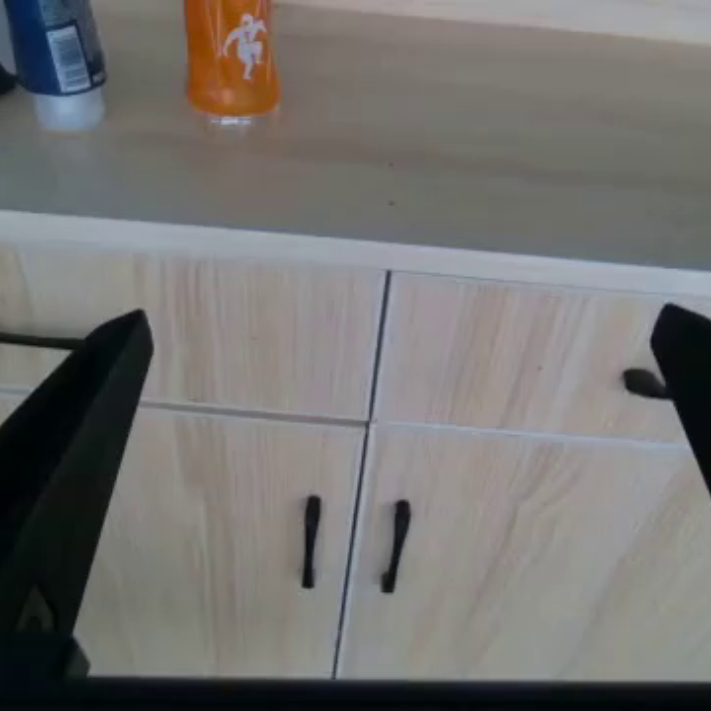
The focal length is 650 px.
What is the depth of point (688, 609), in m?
0.72
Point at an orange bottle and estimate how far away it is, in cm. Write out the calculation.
Position in the image: (232, 76)
Edge pixels: (188, 62), (273, 58)
Size in the image = √((273 − 188)² + (62 − 58)²) = 85 px
Actual size ≈ 5.8 cm
Distance from the camera = focal length × actual size / size in the image = 650 × 5.8 / 85 = 44.4 cm
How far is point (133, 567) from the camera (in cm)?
65.3
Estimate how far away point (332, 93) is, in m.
0.52
